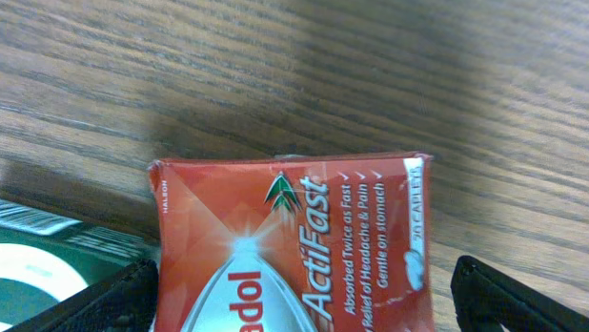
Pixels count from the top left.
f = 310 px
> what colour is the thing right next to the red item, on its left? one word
green
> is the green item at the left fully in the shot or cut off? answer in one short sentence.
it's cut off by the edge of the photo.
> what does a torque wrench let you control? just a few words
how tightly a bolt is turned
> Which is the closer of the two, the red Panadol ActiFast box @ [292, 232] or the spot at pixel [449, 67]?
The red Panadol ActiFast box @ [292, 232]
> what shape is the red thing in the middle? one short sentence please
it's rectangular, like a small box.
